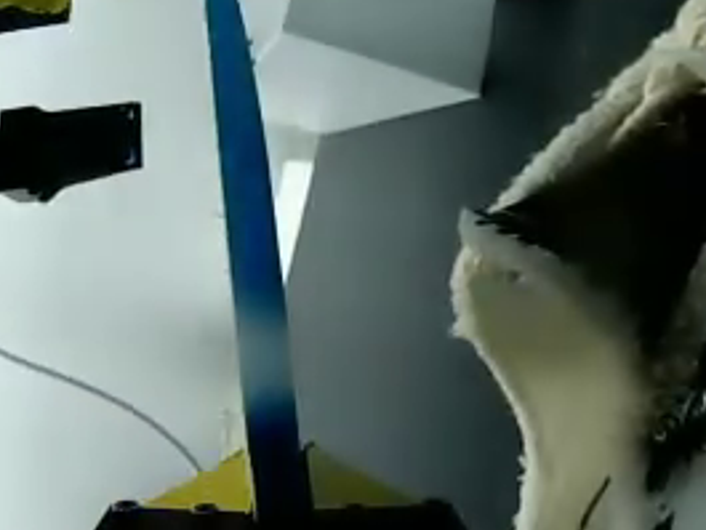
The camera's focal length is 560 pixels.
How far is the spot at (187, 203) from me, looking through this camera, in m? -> 1.547 m
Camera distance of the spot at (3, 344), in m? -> 1.451 m
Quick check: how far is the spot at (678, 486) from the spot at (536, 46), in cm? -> 28.0 cm
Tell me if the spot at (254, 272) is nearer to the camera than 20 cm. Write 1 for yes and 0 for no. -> 1
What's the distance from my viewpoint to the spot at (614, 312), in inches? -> 3.8 in
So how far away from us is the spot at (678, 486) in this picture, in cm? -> 9.9 cm
